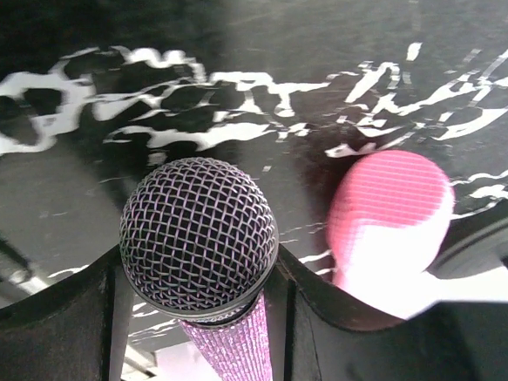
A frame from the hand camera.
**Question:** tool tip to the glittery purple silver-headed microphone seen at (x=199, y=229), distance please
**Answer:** 0.045 m

